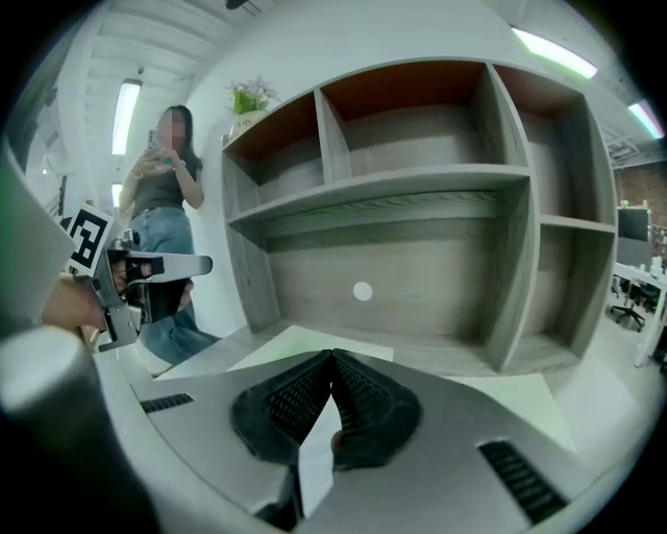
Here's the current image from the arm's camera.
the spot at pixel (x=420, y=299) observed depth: 33.3cm
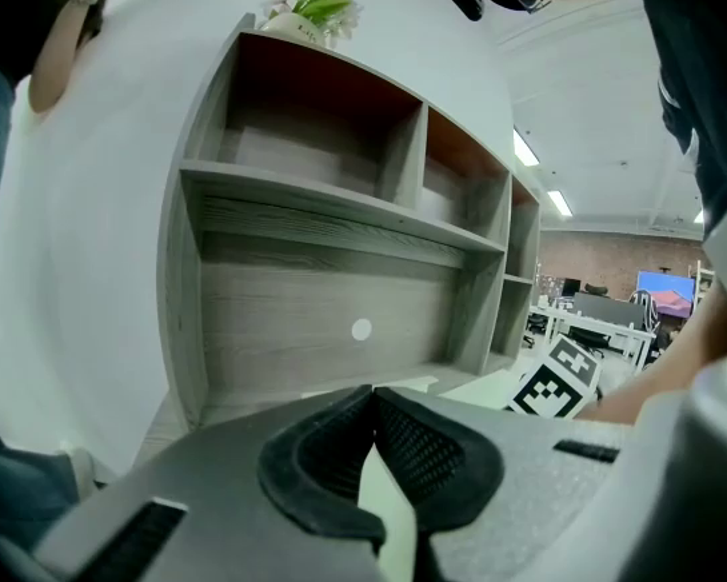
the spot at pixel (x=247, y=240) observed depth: 30.3cm
